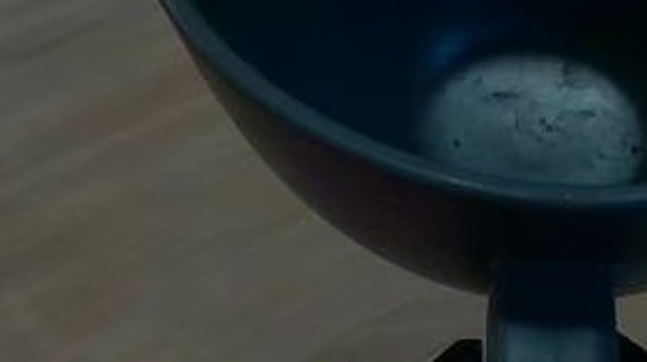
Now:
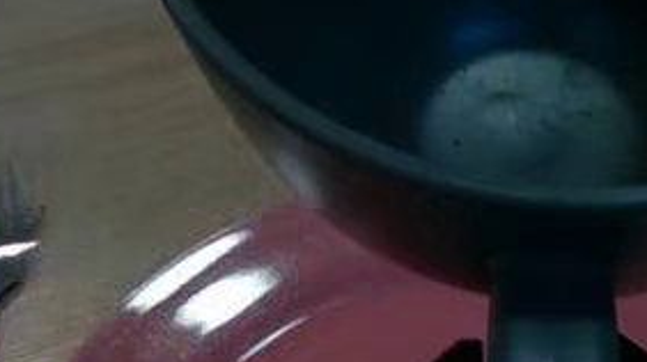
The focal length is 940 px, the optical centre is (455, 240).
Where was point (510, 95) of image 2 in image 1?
moved
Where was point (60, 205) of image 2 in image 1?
out of view
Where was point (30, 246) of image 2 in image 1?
out of view
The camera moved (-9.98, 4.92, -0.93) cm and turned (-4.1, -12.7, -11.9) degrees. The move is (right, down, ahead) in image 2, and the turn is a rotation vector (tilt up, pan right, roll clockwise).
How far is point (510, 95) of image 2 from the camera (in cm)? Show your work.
In image 1: it moved, so can't triangulate
Estimated depth: about 16.3 cm
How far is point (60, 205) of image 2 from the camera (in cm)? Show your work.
In image 1: out of view, so can't triangulate
Estimated depth: about 29.9 cm
